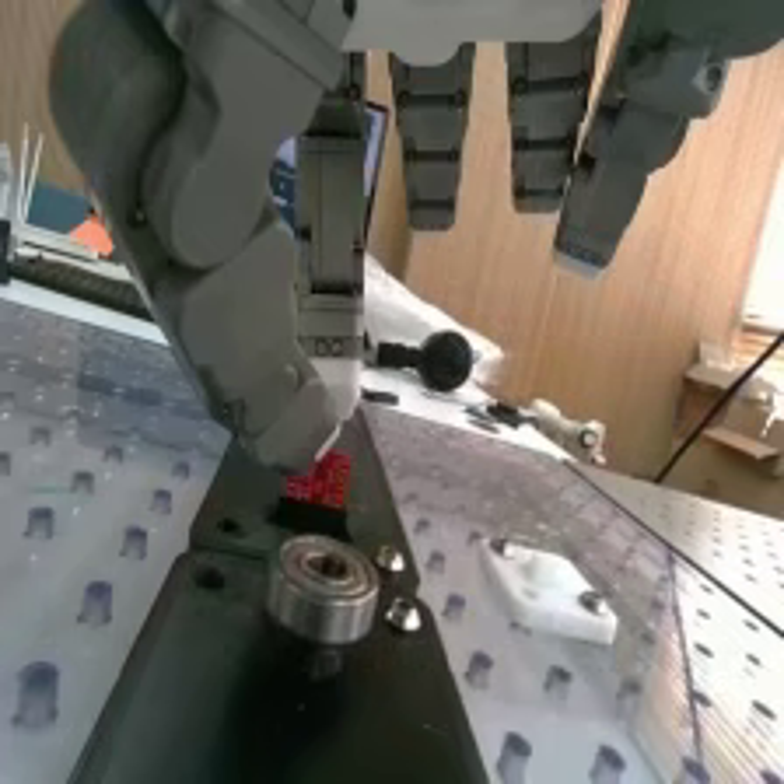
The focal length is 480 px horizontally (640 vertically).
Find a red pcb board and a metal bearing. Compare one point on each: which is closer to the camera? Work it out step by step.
Red pcb board: at (323, 477), depth ≈ 15.5 cm
Metal bearing: at (323, 586), depth ≈ 9.7 cm
Depths: 9.7 < 15.5
Answer: metal bearing
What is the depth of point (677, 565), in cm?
25.6
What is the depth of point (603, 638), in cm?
16.2
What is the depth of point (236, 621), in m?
0.107
